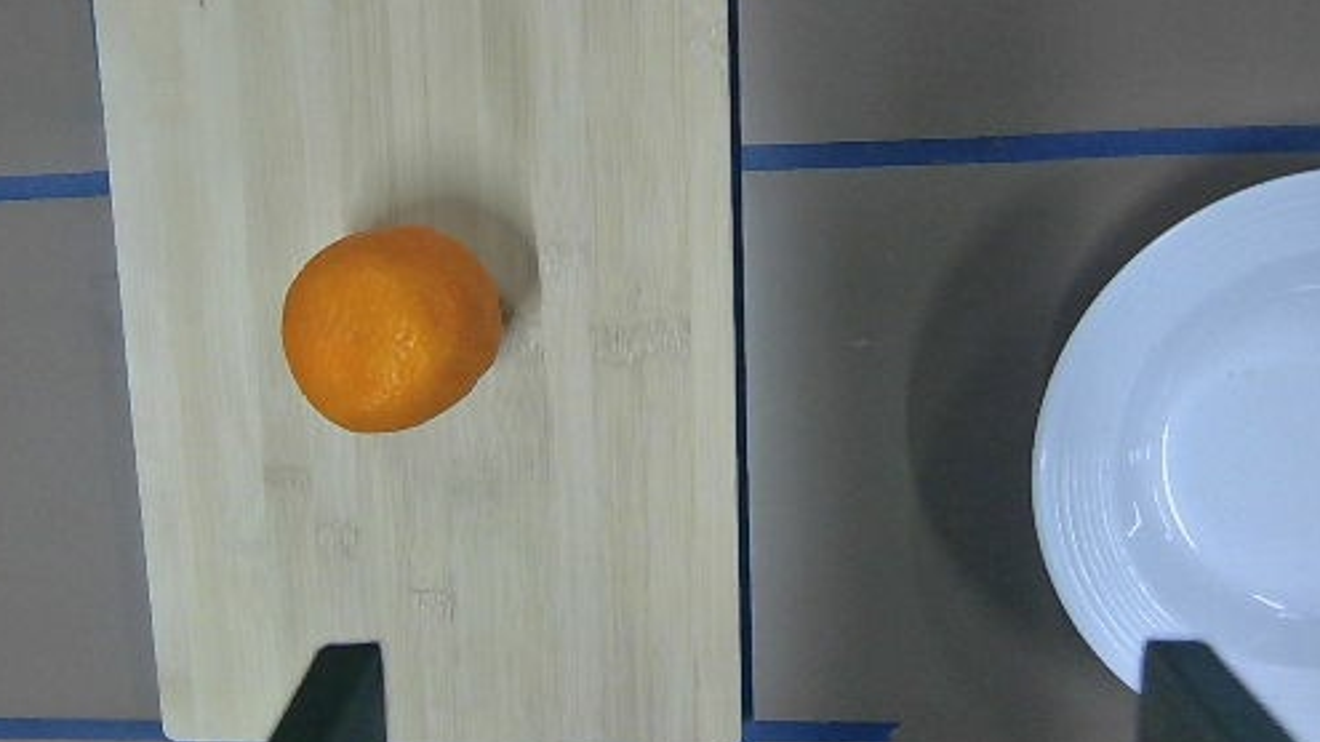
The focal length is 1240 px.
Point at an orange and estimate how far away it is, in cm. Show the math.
Position in the image: (390, 316)
Edge pixels: (293, 375), (489, 277)
Span in the image = sqrt((489 - 293)^2 + (375 - 277)^2) = 219 px
Actual span: about 7.7 cm
Depth = focal length * actual span / span in the image = 1240 * 7.7 / 219 = 43.6 cm
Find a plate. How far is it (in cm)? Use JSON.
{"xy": [1268, 457], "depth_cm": 47.6}
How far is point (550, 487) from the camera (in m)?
0.497
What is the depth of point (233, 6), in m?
0.476
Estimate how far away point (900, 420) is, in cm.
49.0
